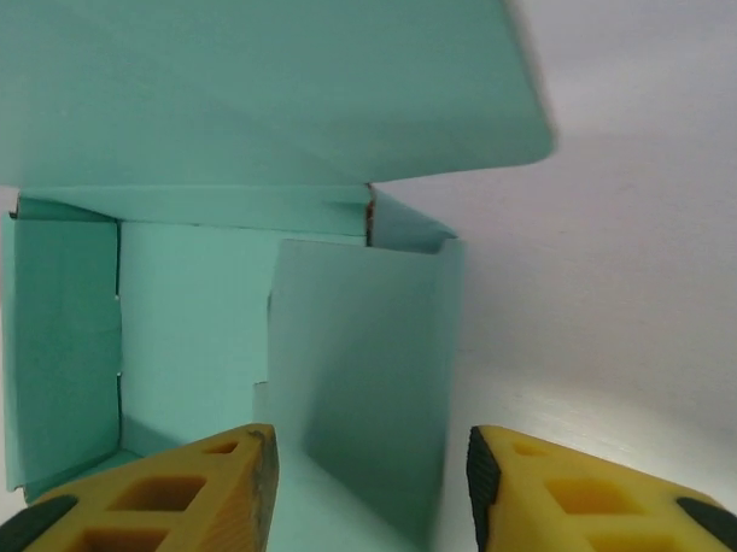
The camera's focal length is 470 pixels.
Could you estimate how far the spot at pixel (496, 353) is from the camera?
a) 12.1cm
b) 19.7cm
a) 12.1cm
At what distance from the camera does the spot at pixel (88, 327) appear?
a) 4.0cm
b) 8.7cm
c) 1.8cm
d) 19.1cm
d) 19.1cm
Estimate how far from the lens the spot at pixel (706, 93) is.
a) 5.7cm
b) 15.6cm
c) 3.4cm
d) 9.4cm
d) 9.4cm
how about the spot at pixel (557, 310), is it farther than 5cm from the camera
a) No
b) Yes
b) Yes
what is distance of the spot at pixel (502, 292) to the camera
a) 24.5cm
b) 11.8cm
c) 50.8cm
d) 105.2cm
b) 11.8cm
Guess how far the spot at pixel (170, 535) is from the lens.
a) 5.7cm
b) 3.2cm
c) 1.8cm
a) 5.7cm
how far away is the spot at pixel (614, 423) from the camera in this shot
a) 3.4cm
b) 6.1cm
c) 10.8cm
c) 10.8cm
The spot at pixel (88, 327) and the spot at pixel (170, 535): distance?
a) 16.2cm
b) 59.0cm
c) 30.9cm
a) 16.2cm
